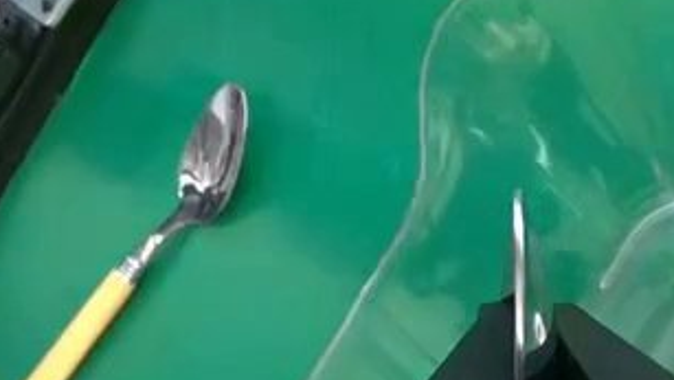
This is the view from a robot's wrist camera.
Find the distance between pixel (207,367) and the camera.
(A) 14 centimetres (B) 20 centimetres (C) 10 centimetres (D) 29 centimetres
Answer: (D) 29 centimetres
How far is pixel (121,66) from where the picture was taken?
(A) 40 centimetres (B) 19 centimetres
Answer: (A) 40 centimetres
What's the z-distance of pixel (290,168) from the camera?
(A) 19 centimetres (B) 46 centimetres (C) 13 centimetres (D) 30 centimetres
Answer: (D) 30 centimetres
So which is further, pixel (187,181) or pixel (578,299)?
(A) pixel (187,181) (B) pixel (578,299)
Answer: (A) pixel (187,181)
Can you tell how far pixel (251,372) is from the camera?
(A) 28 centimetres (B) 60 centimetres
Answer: (A) 28 centimetres
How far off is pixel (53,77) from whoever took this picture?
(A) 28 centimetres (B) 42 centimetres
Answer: (B) 42 centimetres
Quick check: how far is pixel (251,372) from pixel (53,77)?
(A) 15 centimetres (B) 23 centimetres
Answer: (B) 23 centimetres
